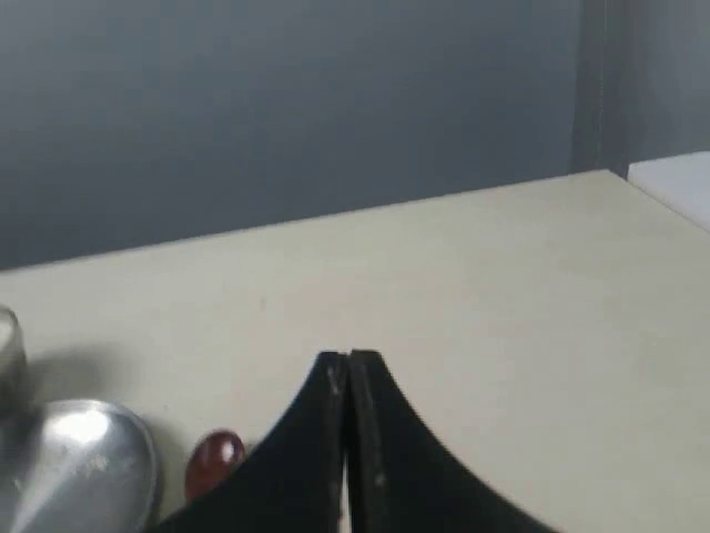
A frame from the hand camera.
Input: Okay, the spot at (324, 227) versus the spot at (314, 26): which one's closer to the camera?
Output: the spot at (324, 227)
Input: What's the depth of the spot at (474, 21) in this frame? [metres]
Output: around 0.831 m
Input: Depth comparison between the spot at (285, 400) and the spot at (81, 514): which is farther?
Output: the spot at (285, 400)
Input: What distance is the spot at (340, 90) from the camera at? [metres]
Output: around 0.838 m
Input: Please report the distance between the lens and the spot at (377, 433). [metres]
Output: around 0.083 m
